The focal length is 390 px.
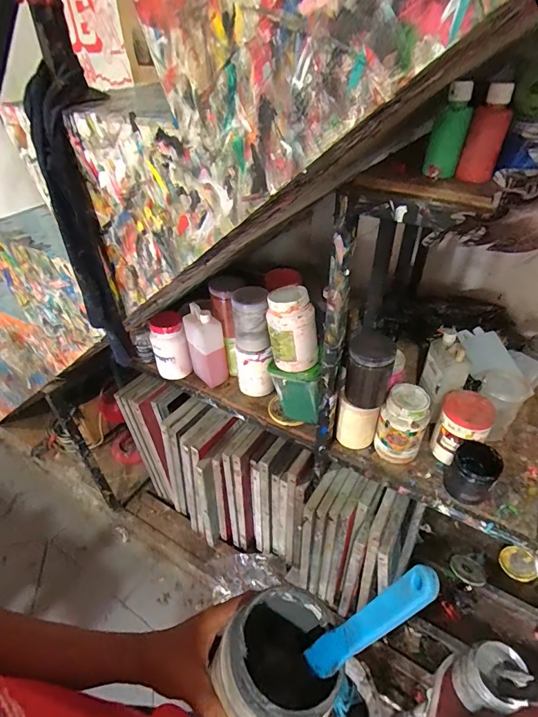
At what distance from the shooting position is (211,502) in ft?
3.923

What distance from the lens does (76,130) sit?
18.73 inches

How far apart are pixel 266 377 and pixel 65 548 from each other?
3.788 feet

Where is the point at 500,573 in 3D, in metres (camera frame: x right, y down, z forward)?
(0.781, 0.726, 1.262)

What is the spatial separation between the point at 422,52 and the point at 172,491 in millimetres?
1390

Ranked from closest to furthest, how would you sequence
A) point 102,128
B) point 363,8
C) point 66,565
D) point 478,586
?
point 363,8 → point 102,128 → point 478,586 → point 66,565

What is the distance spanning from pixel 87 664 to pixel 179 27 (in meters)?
0.581

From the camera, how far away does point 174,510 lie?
1.456 metres

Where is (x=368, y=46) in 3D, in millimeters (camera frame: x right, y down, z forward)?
(72, -223, 282)

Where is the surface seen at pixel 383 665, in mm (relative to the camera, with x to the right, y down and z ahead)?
(333, 891, 1092)

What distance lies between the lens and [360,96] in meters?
0.302

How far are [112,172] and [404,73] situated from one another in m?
0.354

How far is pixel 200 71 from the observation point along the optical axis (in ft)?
1.171

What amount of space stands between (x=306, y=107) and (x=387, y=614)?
40.4 centimetres

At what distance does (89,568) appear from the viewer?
1473 mm

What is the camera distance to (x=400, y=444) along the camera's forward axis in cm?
79.2

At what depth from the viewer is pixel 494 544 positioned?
4.304ft

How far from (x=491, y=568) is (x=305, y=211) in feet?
4.434

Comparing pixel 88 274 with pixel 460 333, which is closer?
pixel 88 274

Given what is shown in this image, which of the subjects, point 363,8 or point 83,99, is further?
point 83,99

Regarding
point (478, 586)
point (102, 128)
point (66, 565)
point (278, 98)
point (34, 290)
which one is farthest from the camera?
point (66, 565)

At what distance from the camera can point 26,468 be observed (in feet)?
5.646

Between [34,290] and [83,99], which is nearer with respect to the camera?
[83,99]
